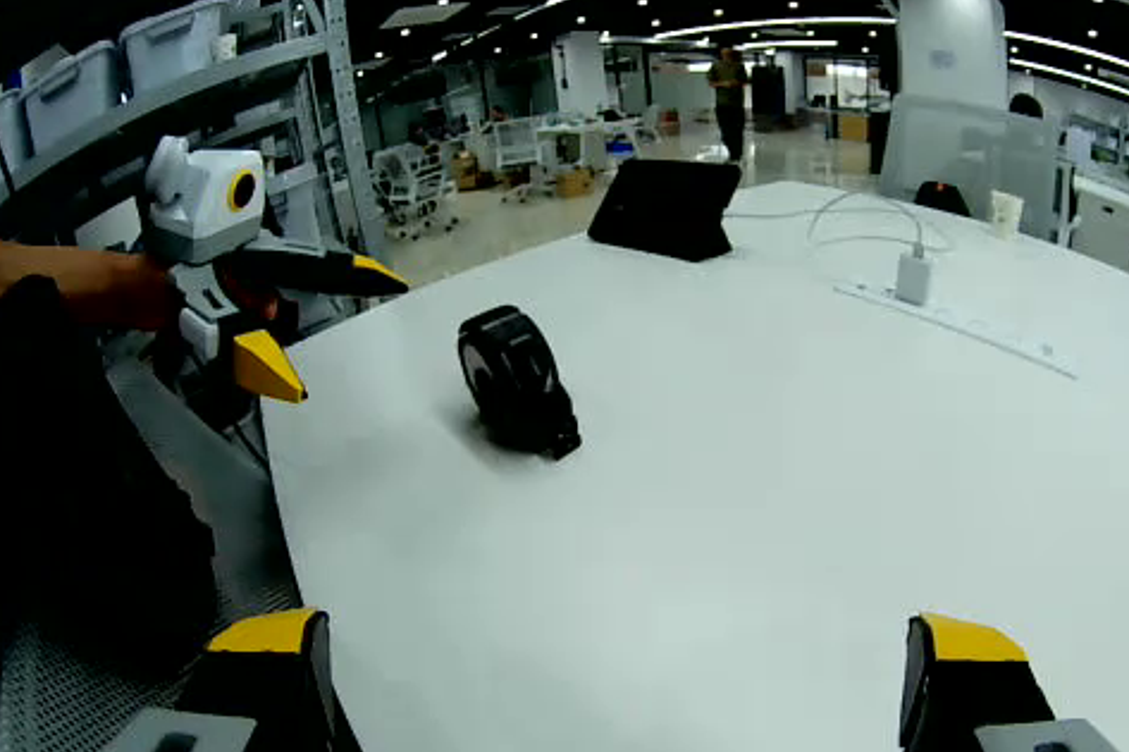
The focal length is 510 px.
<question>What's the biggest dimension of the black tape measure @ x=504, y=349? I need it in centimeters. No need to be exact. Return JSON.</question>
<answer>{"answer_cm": 10}</answer>
